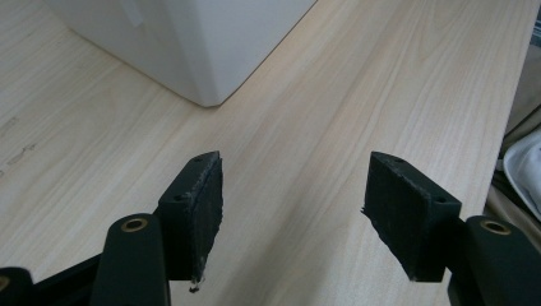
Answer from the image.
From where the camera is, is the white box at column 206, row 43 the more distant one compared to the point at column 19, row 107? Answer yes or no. no
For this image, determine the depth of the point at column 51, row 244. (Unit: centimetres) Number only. 15.5
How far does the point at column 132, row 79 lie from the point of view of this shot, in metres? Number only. 0.200
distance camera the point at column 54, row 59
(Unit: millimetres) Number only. 207
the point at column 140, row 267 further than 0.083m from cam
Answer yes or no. no
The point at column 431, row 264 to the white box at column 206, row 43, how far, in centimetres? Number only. 12.9
